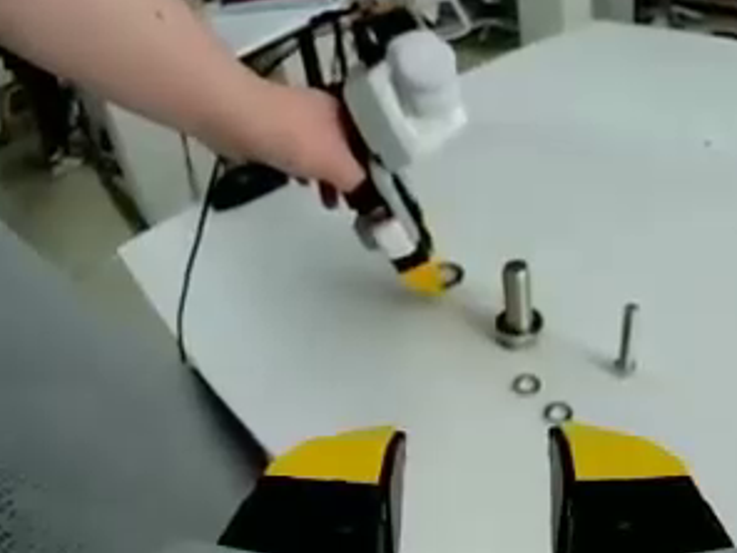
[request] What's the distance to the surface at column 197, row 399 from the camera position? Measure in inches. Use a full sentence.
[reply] From where the picture was taken, the surface at column 197, row 399 is about 15.8 inches away.
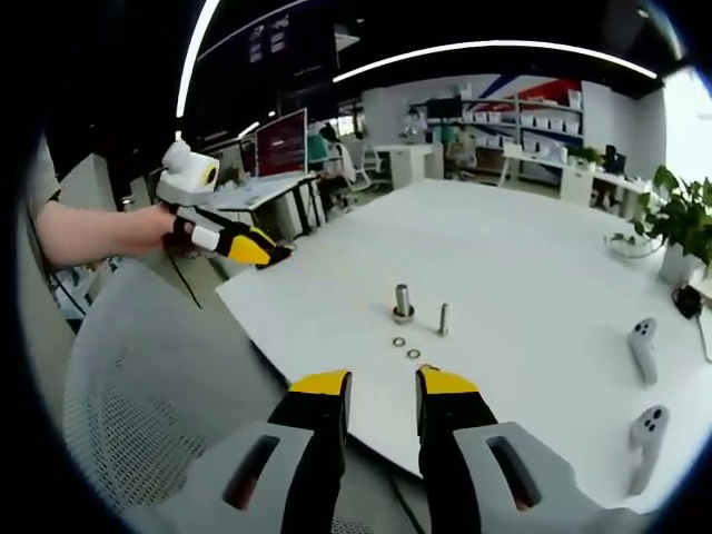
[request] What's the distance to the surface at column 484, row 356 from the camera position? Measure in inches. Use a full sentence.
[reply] From where the picture was taken, the surface at column 484, row 356 is about 11.6 inches away.
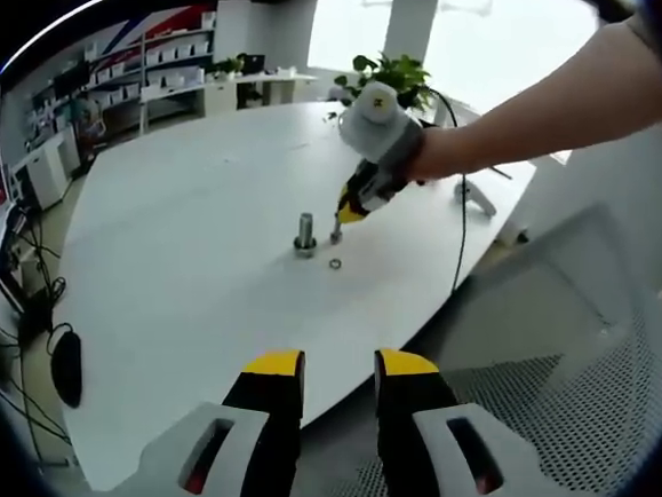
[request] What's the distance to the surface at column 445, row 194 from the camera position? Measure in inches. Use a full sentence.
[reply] From where the picture was taken, the surface at column 445, row 194 is about 23.4 inches away.
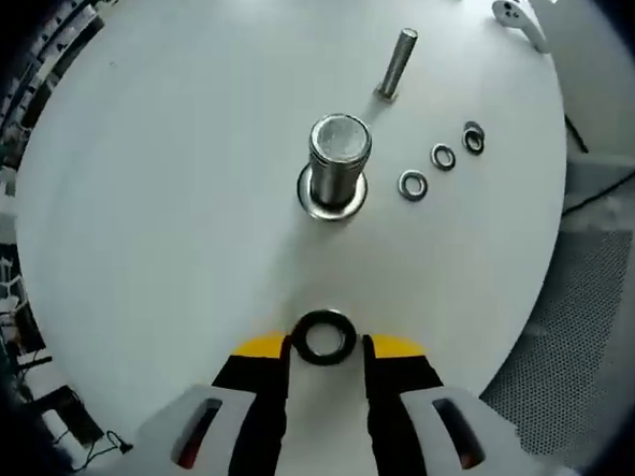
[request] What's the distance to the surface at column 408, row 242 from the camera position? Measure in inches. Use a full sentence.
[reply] From where the picture was taken, the surface at column 408, row 242 is about 5.2 inches away.
